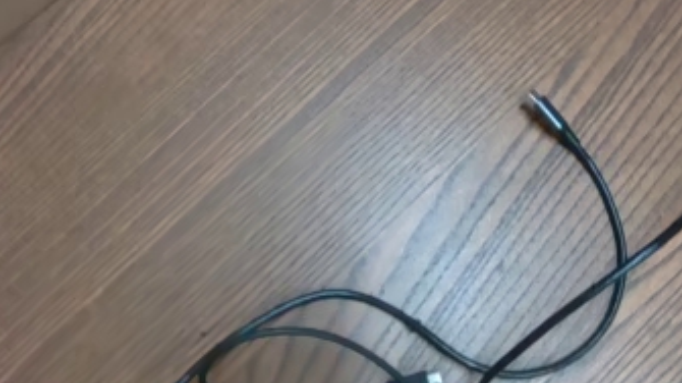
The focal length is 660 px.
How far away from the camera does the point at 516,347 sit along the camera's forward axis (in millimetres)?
366

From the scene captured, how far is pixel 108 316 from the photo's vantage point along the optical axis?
0.391m

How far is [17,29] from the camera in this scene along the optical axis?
443mm

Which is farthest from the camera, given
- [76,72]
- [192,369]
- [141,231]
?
[76,72]

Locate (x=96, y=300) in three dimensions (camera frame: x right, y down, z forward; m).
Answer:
(-0.140, 0.063, 0.394)

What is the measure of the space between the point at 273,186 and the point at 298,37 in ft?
0.320

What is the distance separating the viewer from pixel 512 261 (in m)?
0.379

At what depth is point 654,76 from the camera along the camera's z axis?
0.401 m

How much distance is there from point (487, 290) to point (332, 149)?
0.125 metres

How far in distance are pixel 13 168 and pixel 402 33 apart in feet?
0.824

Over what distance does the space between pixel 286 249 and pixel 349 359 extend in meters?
0.074

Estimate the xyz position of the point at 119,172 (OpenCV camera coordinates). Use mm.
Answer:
(-132, -11, 413)

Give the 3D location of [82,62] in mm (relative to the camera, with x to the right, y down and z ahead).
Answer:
(-160, -80, 434)

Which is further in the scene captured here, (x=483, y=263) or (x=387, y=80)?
(x=387, y=80)

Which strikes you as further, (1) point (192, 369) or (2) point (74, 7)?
(2) point (74, 7)

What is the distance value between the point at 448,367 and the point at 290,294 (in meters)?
0.100

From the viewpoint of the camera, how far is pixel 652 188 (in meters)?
0.383

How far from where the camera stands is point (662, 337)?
361mm

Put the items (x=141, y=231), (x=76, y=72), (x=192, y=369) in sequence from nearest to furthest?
(x=192, y=369), (x=141, y=231), (x=76, y=72)

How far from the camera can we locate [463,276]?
37.9 cm

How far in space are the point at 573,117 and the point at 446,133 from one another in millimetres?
79

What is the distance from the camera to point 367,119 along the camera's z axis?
40.9cm

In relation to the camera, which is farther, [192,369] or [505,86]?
[505,86]
